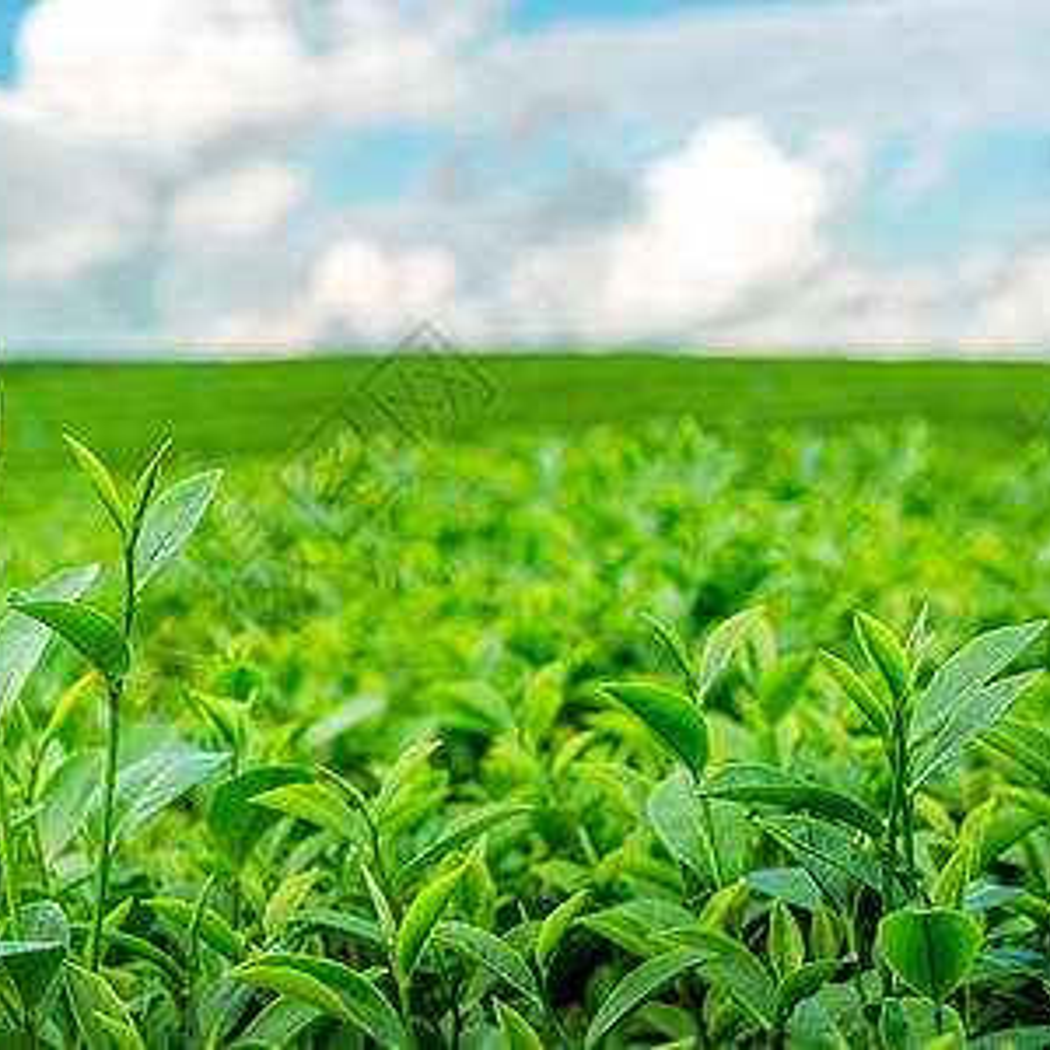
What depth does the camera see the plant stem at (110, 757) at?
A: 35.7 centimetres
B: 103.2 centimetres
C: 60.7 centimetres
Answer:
C
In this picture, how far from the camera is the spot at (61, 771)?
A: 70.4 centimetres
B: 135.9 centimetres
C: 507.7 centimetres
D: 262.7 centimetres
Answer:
A
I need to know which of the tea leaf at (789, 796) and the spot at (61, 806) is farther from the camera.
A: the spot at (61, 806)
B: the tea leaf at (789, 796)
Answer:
A
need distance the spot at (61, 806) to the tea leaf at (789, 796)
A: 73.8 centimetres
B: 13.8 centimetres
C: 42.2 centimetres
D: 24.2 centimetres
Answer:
D
